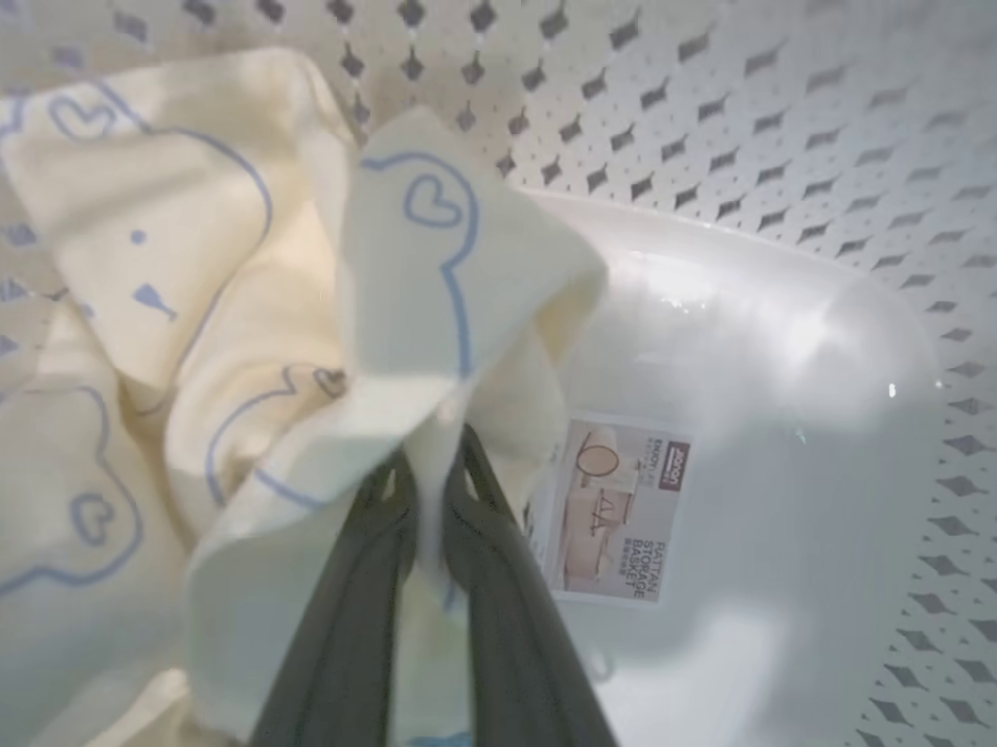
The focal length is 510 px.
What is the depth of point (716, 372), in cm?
16.3
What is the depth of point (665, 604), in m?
0.172
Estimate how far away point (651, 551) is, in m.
0.172
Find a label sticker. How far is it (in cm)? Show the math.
Position in the image: (607, 500)
Opposite edges: (584, 600), (625, 417)
Span in the image = √((625 − 584)² + (600 − 417)²) = 188 px
Real span ≈ 6.4 cm
Distance from the camera = focal length × real span / span in the image = 510 × 6.4 / 188 = 17.4 cm
